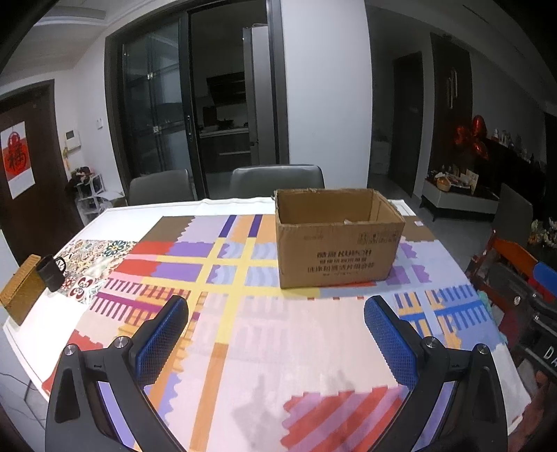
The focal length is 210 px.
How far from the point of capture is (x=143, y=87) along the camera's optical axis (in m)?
1.23

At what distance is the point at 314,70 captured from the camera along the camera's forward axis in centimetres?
108.0

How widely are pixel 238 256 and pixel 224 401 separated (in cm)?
34.4

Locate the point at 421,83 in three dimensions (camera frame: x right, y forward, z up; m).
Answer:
(1.868, 1.722, 1.954)

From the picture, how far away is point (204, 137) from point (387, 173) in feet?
10.62

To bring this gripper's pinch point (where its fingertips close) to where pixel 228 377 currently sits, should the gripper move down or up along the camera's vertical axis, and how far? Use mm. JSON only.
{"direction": "down", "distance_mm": 181}

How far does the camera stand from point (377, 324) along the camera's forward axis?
0.295ft

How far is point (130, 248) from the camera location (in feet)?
1.89

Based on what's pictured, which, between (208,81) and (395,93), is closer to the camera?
(395,93)

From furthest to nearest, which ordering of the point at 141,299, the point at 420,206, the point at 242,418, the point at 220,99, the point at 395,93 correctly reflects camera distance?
the point at 220,99 → the point at 395,93 → the point at 420,206 → the point at 141,299 → the point at 242,418

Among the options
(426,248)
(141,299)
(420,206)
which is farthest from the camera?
(420,206)

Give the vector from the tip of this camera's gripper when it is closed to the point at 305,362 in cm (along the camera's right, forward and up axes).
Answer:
(4.7, 15.9, -16.1)

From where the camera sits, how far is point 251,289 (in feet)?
1.40

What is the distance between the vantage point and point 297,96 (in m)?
1.20

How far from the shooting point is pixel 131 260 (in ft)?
1.71

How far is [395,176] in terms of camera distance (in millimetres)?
3057

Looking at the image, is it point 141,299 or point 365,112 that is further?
point 365,112

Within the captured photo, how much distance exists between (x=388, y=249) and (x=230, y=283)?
33.0 centimetres

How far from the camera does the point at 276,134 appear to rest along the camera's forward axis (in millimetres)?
1408

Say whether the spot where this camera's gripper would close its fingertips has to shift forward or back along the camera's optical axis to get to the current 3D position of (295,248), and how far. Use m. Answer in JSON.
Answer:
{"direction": "forward", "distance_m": 0.230}

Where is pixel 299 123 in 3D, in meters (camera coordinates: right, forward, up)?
(0.159, 1.311, 0.766)

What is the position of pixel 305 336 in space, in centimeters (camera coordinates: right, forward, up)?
(5.0, 33.1, -16.8)

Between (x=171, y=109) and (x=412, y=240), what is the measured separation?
1832 millimetres

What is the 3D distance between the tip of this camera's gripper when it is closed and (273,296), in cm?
29.1

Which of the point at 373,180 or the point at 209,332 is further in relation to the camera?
the point at 373,180

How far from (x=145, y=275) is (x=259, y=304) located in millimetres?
313

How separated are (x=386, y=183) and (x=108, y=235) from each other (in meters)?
3.51
